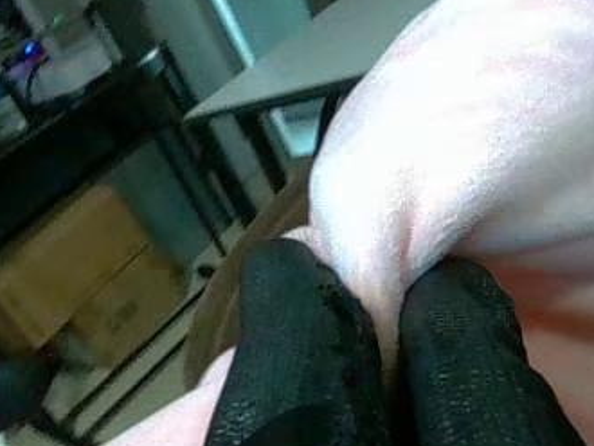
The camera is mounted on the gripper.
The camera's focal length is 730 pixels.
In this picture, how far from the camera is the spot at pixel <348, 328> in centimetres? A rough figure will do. 7 cm.
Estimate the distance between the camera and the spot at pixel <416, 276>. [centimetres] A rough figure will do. 8 cm.
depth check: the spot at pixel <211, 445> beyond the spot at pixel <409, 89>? No.
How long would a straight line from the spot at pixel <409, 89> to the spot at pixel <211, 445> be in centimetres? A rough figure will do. 6 cm.
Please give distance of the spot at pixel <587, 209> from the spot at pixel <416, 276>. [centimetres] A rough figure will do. 3 cm.
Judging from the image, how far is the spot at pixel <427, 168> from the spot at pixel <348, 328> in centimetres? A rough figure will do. 3 cm.
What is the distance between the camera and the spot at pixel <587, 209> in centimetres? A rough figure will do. 10 cm.
